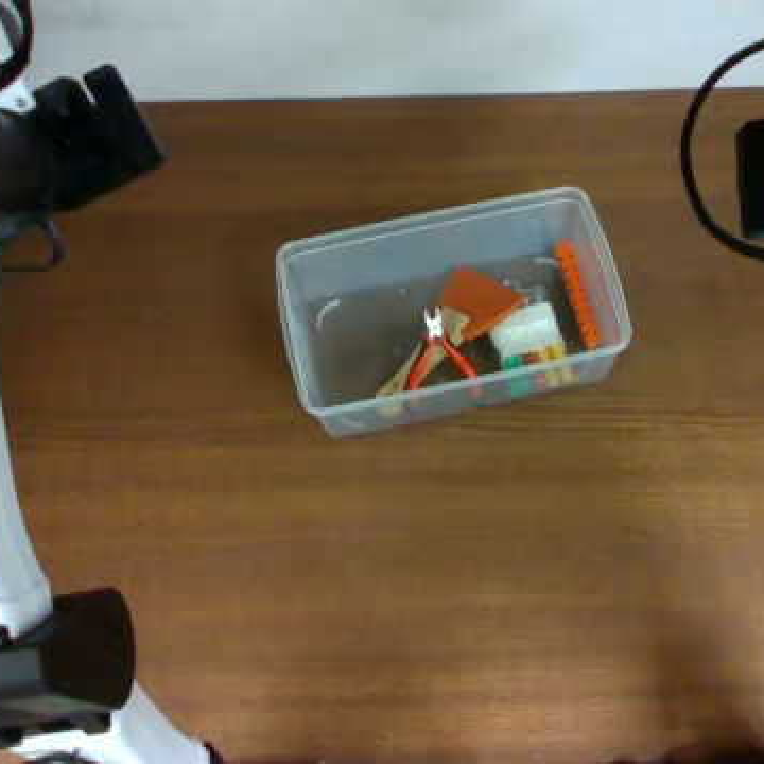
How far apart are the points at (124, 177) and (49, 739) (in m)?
0.322
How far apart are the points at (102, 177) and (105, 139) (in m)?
0.022
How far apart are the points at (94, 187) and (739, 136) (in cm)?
38.2
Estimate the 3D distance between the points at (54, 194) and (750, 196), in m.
0.404
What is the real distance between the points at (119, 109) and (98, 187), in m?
0.052
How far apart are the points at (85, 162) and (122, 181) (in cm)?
2.3
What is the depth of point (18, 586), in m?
0.428
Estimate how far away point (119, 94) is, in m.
0.597
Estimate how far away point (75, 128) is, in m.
0.575
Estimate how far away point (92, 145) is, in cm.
57.7
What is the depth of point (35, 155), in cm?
52.6
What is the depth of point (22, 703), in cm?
42.4
